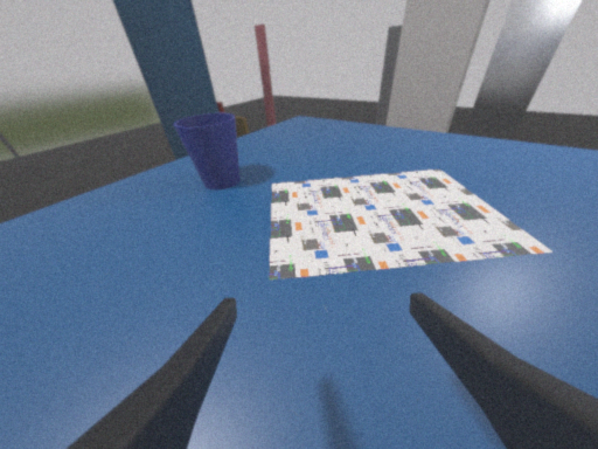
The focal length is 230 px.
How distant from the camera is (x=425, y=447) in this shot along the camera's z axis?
130 millimetres

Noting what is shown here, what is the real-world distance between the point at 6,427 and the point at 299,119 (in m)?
0.790

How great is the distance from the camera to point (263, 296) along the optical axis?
21.7cm

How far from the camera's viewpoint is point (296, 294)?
0.217 meters

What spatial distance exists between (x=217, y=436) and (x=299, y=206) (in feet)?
0.842

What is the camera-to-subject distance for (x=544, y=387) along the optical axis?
5.0 cm

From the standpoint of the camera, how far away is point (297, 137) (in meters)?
0.603

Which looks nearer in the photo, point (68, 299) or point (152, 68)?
point (68, 299)

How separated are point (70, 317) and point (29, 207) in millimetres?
2526

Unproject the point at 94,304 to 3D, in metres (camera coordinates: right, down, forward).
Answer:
(-0.197, 0.077, 0.220)

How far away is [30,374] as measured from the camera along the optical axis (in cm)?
17.3

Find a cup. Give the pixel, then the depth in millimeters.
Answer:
(211, 147), 341 millimeters

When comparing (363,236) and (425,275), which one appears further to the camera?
(363,236)

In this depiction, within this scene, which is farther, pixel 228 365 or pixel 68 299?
pixel 68 299

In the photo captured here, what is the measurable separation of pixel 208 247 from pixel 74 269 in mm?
148

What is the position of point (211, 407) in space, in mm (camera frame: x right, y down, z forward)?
(-57, 120, 151)

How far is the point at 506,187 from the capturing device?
1.136ft

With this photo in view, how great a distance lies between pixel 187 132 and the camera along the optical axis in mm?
325
